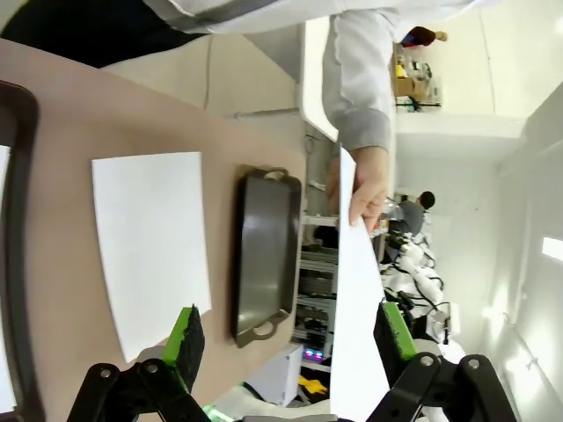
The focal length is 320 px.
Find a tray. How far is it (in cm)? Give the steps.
Position in the image: (268, 193)
Edge pixels: (261, 340), (270, 169)
Span in pixels = sqrt((270 - 261)**2 + (340 - 169)**2) = 171 px
Physical span ~ 41.5 cm
Distance from the camera = focal length * physical span / span in pixels = 320 * 41.5 / 171 = 77.7 cm
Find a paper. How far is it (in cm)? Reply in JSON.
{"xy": [147, 195], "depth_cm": 43.1}
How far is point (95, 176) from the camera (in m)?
0.344
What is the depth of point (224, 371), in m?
0.657
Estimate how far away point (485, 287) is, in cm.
462.1
